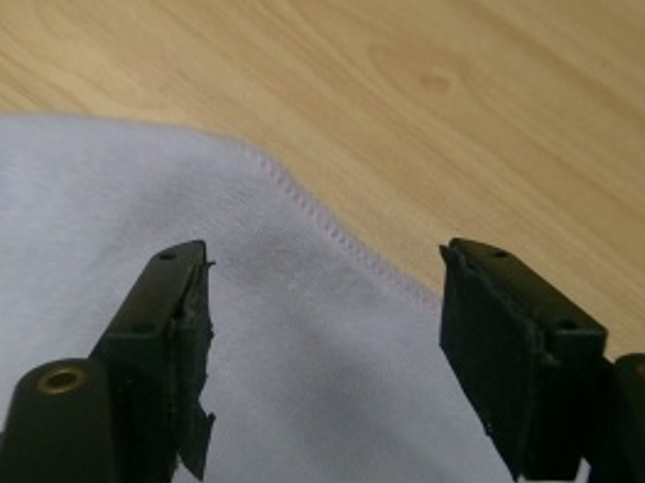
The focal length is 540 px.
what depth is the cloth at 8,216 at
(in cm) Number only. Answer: 13.5
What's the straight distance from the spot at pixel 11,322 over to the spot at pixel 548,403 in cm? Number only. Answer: 12.1
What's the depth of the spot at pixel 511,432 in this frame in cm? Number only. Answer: 7.9
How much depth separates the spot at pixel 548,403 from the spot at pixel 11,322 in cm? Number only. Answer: 5.4
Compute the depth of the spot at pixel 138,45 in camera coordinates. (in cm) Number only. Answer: 16.0
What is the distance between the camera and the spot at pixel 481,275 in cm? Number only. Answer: 9.0
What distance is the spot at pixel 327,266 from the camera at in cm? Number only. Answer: 14.9
